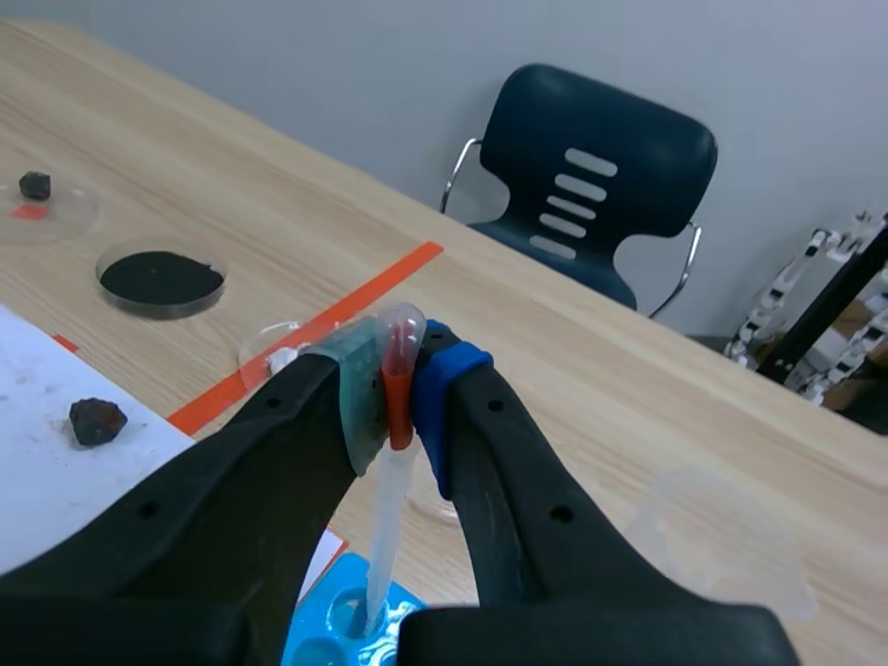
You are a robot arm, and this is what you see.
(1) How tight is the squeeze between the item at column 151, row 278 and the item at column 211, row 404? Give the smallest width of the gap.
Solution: 0.053 m.
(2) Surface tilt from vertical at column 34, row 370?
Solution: 89°.
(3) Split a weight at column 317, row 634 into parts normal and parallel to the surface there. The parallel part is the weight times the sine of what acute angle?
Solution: 12°.
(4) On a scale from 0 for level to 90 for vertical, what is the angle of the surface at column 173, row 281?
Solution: 1°.
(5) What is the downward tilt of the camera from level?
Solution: 38°.
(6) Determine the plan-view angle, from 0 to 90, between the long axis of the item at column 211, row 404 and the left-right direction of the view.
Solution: 60°.
